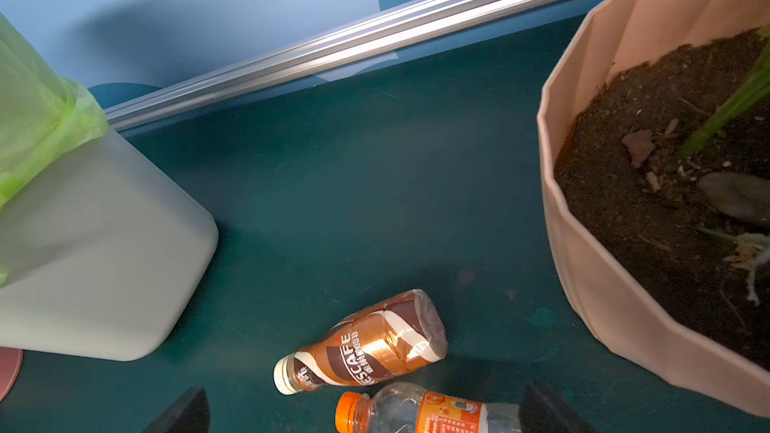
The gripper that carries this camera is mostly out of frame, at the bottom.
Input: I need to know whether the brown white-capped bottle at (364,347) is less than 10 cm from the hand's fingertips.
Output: No
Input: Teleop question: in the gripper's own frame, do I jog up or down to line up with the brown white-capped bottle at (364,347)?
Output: Down
